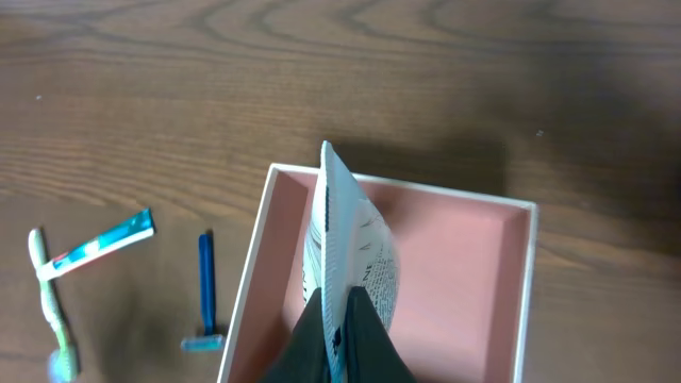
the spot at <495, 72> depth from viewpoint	335 mm
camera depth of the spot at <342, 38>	383 mm
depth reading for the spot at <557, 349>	276 mm
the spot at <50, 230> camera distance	423 mm
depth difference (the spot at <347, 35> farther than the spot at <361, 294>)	293 mm
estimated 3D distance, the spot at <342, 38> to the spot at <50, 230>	423 mm
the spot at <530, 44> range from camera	332 mm
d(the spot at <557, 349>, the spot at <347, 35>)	359 mm
